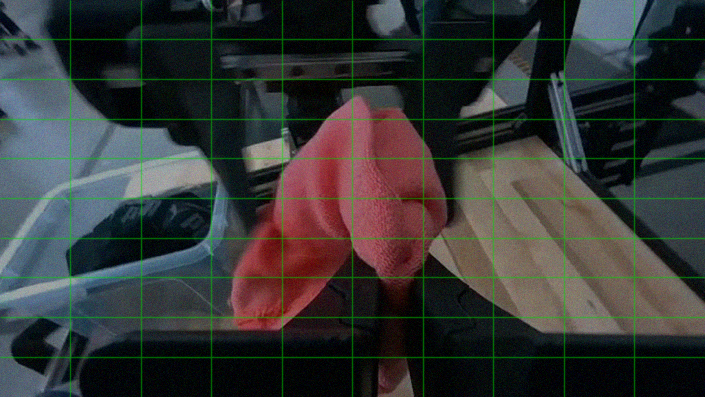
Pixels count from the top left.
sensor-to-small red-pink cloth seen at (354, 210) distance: 9 cm
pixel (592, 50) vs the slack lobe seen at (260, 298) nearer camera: the slack lobe seen at (260, 298)
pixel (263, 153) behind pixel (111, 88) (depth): 56 cm
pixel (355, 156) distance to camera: 10 cm
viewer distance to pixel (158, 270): 36 cm
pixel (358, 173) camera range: 9 cm
